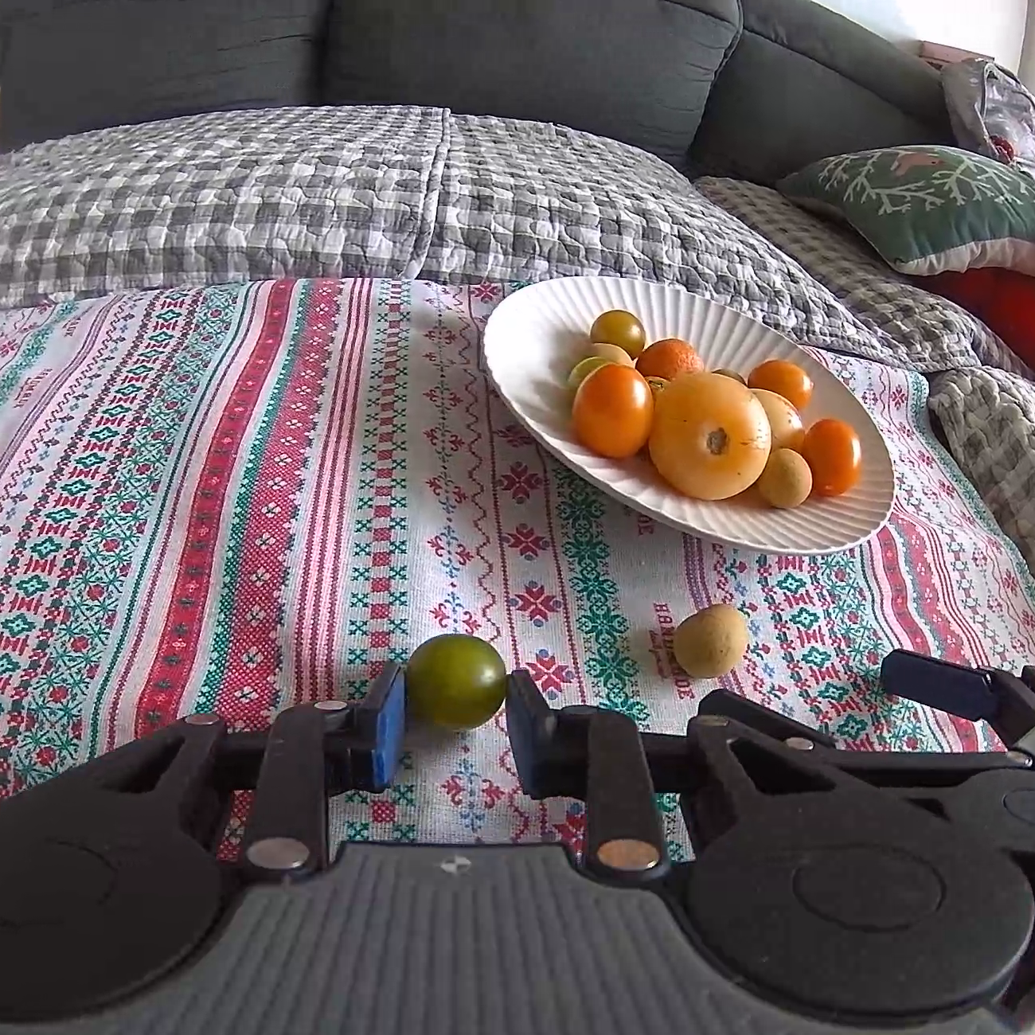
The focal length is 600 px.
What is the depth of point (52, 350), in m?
0.285
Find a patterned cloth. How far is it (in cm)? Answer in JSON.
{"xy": [107, 519], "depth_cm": 20.8}
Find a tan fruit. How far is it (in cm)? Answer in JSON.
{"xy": [712, 638], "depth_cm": 18.3}
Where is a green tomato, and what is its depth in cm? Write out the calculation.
Location: (456, 677)
Opposite edges: (456, 634), (456, 728)
Apparent size = 728 - 634 = 94 px
True size: about 2.5 cm
Distance = focal length * true size / apparent size = 600 * 2.5 / 94 = 16.0 cm
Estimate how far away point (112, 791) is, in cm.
6.6
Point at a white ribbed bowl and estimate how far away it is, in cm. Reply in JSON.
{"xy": [536, 332], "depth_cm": 27.8}
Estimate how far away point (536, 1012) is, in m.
0.039
